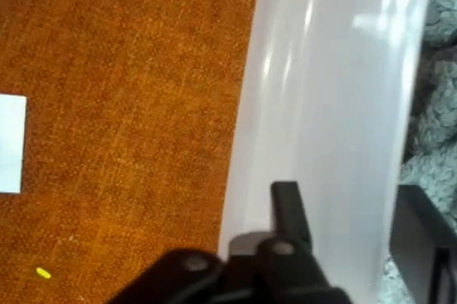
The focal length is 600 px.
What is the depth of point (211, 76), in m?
0.266
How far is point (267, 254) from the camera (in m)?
0.126
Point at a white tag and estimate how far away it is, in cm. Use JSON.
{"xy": [5, 132], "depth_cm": 23.0}
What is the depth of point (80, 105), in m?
0.242
